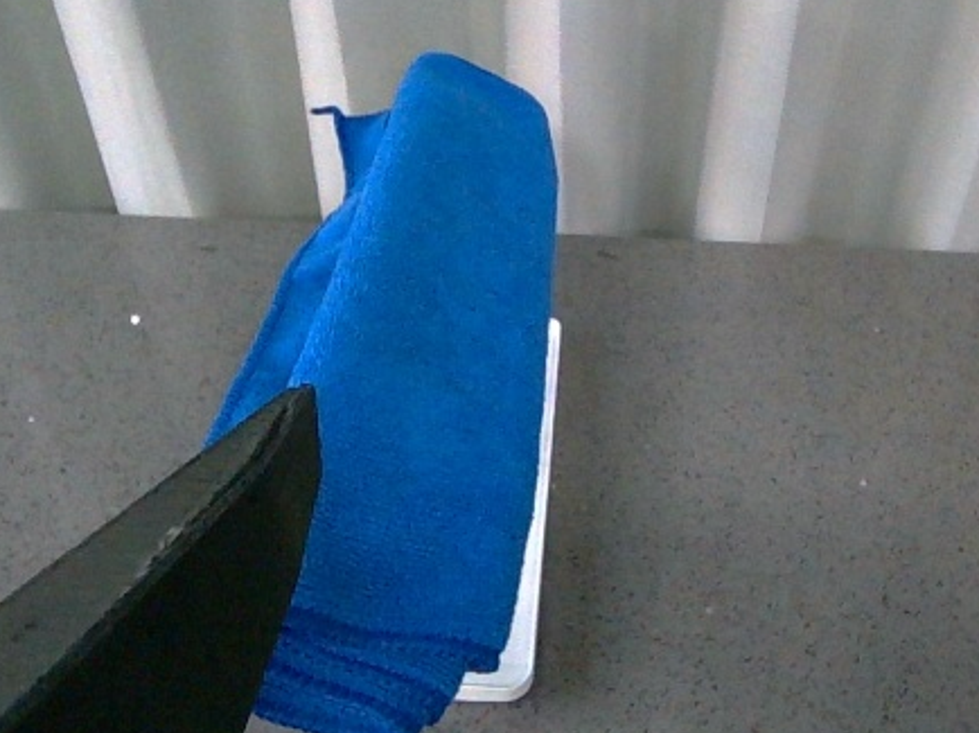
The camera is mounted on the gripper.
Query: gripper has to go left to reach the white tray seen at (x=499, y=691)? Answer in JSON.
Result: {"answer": true}
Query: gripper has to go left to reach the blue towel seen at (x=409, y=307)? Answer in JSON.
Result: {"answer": true}
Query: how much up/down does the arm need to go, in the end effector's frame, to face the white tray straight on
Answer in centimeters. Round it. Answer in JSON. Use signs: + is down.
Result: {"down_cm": 27}
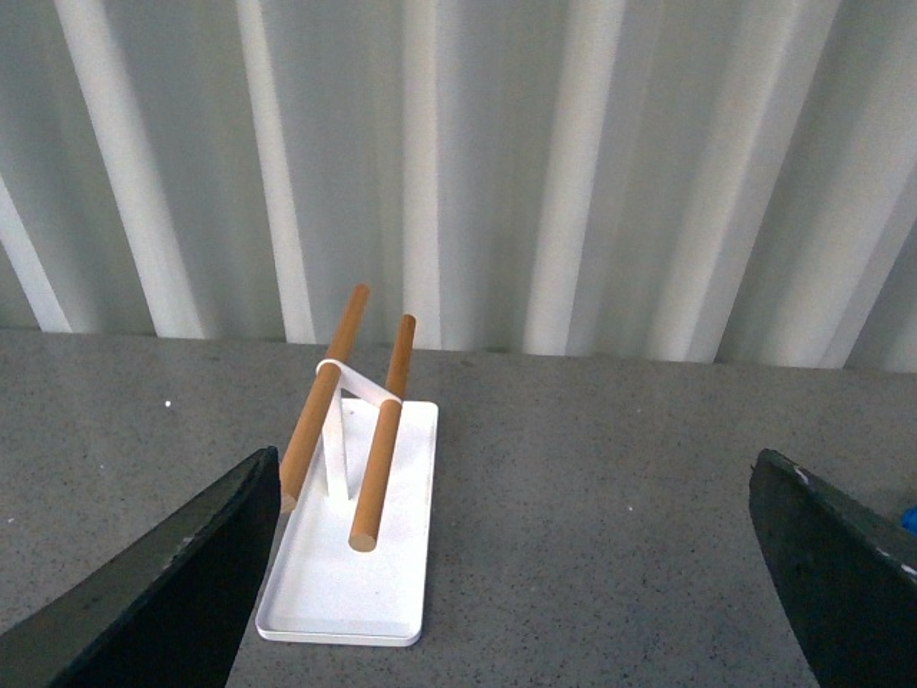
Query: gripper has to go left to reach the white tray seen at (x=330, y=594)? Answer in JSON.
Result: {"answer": true}
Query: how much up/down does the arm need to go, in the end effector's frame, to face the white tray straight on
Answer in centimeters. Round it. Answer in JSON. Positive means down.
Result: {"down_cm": 28}
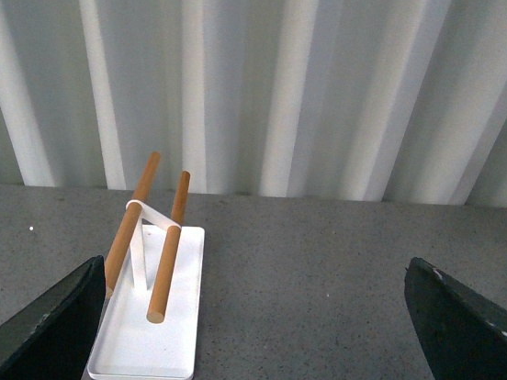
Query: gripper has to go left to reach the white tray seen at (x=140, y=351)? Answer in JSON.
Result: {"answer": true}
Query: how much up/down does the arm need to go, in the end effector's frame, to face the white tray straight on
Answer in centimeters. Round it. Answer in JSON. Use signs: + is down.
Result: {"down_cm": 28}
